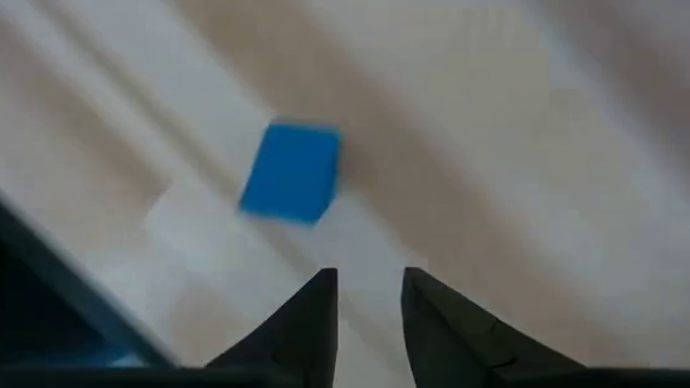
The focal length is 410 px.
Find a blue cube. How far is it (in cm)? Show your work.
Pixel: (290, 193)
Opposite edges: (284, 218), (300, 125)
Size in the image = sqrt((300 - 284)^2 + (218 - 125)^2) = 94 px
Actual size: about 3.4 cm
Depth = focal length * actual size / size in the image = 410 * 3.4 / 94 = 14.8 cm
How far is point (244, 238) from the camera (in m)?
0.192
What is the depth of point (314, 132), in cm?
14.7
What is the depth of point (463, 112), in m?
0.147
